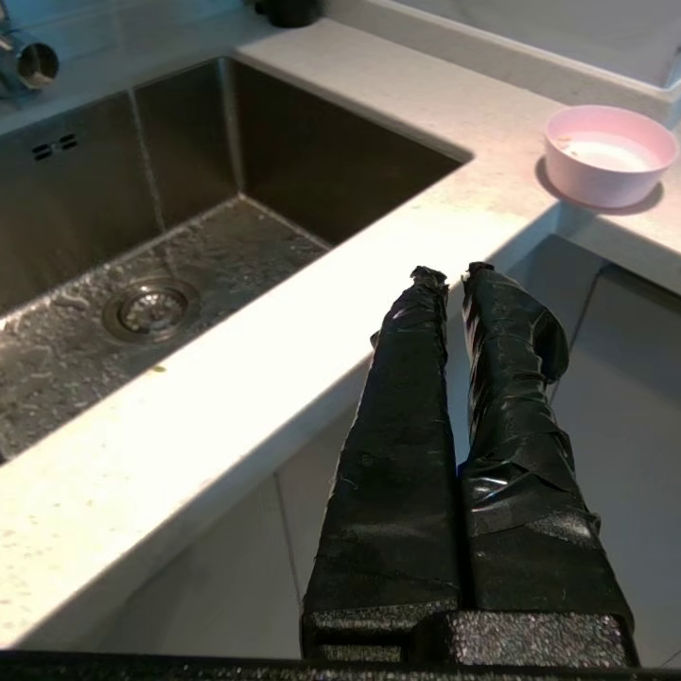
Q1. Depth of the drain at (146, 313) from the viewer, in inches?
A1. 29in

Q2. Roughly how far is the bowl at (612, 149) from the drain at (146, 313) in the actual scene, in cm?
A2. 55cm

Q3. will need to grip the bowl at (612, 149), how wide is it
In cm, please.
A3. 12cm

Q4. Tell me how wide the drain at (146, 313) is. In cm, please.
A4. 11cm

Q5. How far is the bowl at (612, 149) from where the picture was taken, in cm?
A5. 59cm

